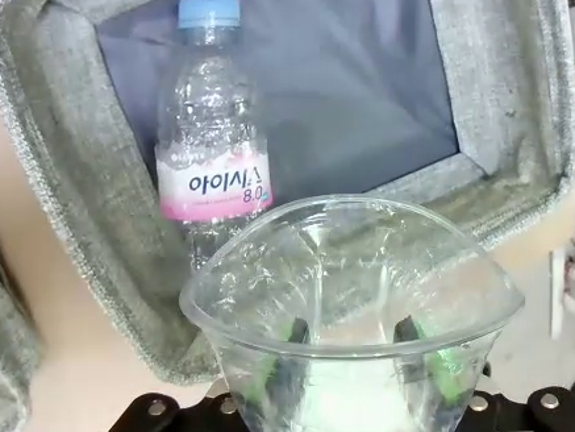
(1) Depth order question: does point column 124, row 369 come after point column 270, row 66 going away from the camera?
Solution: Yes
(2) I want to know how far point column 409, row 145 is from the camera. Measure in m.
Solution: 0.316
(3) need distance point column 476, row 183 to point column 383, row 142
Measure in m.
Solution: 0.085
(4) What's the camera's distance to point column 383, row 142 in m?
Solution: 0.310
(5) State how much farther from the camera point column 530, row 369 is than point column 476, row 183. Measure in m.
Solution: 1.642
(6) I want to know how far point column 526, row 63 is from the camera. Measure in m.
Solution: 0.275
